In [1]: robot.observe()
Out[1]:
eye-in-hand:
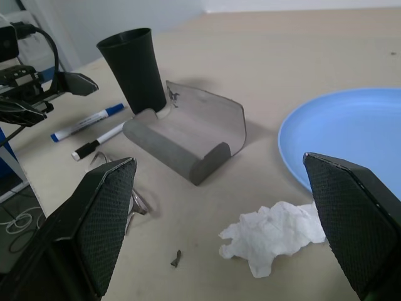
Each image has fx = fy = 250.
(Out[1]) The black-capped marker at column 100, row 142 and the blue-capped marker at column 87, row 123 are 3.2 inches apart.
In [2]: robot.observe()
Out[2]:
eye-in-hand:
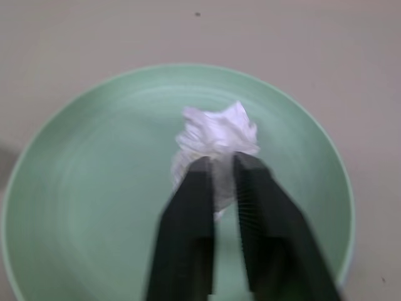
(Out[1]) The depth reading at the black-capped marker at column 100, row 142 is 14.4 inches.
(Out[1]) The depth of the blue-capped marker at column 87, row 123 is 16.8 inches.
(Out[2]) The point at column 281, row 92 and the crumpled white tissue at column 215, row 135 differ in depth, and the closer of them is the crumpled white tissue at column 215, row 135.
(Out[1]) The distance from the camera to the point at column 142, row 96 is 15.5 inches.
